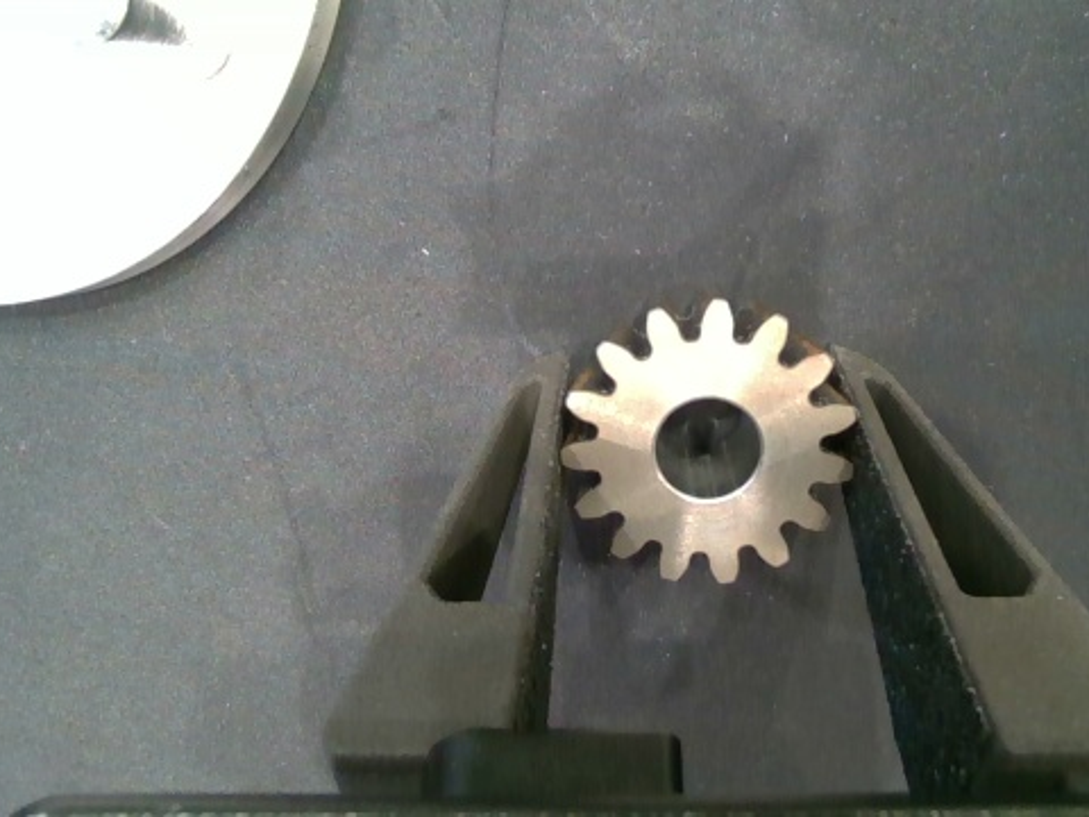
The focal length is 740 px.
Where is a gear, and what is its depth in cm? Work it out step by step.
Position in the image: (711, 461)
Opposite edges: (700, 552), (720, 301)
Size in the image = √((720 - 700)² + (552 - 301)²) = 252 px
Physical size ≈ 3.7 cm
Depth = focal length · physical size / size in the image = 740 · 3.7 / 252 = 10.9 cm
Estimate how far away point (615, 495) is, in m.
0.108
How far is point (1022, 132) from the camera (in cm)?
11.2
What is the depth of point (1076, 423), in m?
0.122
